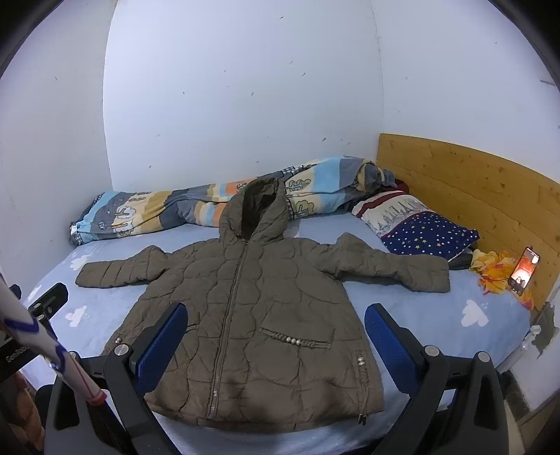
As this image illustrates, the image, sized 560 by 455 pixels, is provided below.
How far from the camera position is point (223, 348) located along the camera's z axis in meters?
0.36

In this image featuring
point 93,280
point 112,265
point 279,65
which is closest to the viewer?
point 93,280

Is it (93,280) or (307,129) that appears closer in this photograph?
(93,280)

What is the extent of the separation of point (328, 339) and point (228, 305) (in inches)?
9.00

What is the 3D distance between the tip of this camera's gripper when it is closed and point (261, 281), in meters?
0.42

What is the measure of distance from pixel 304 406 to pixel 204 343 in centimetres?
22.2

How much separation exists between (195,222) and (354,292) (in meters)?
0.75

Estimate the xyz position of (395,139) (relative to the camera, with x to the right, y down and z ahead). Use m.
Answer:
(0.747, -0.633, 1.088)

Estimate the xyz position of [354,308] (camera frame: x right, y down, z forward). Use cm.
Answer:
(18.5, 15.9, 47.0)

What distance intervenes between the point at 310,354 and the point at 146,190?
1.47 metres

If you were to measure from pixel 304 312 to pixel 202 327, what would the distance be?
21.7 centimetres

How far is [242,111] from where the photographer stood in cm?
114.5

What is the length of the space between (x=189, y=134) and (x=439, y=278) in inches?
57.57

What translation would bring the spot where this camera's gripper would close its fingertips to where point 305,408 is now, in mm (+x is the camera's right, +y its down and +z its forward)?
(43, 215, 121)

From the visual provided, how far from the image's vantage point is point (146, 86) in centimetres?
95.2

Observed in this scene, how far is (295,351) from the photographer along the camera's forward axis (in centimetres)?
35.0

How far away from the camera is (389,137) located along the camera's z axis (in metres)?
1.15

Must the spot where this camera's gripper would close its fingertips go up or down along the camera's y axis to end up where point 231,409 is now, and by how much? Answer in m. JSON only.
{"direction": "down", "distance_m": 0.224}

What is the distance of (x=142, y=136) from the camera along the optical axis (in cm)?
111.9

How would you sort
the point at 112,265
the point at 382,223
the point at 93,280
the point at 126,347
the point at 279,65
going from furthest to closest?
the point at 279,65
the point at 382,223
the point at 112,265
the point at 93,280
the point at 126,347

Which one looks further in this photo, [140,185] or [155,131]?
[140,185]

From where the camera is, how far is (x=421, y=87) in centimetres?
75.3

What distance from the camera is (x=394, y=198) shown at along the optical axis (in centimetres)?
88.7

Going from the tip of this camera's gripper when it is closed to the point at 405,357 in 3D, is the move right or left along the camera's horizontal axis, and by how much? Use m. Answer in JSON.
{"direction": "right", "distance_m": 0.051}

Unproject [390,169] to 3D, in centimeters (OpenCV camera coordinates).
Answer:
(73.8, -46.0, 119.9)

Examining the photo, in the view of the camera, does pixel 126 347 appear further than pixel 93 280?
No

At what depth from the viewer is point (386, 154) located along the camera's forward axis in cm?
121.8
